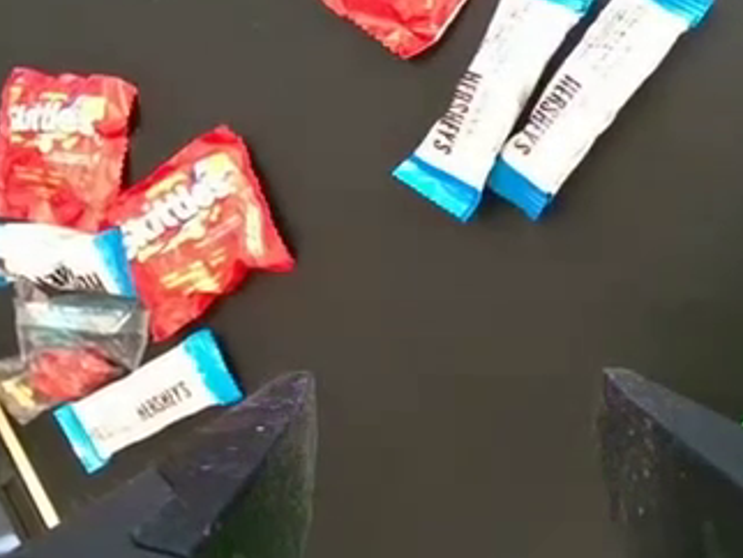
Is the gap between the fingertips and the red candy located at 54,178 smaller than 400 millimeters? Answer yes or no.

Yes.

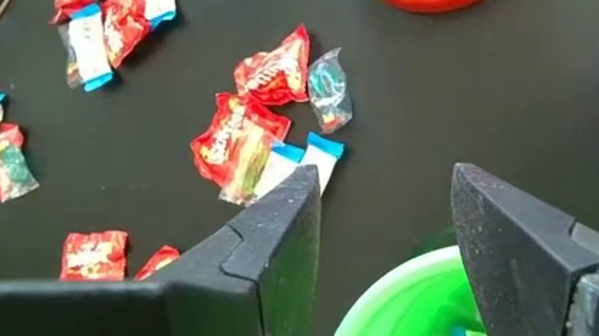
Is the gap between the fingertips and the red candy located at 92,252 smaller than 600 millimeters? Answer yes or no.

Yes.

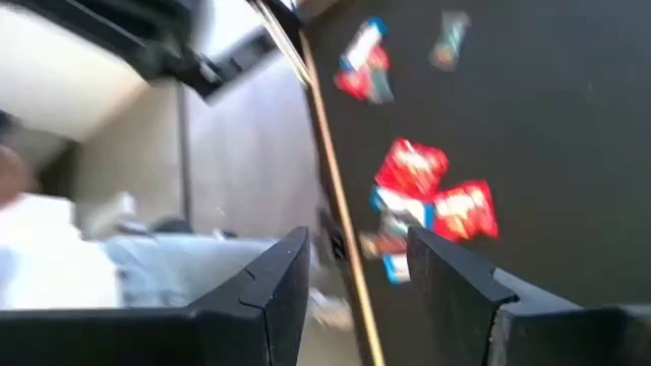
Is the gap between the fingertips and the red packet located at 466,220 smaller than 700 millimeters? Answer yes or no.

Yes.

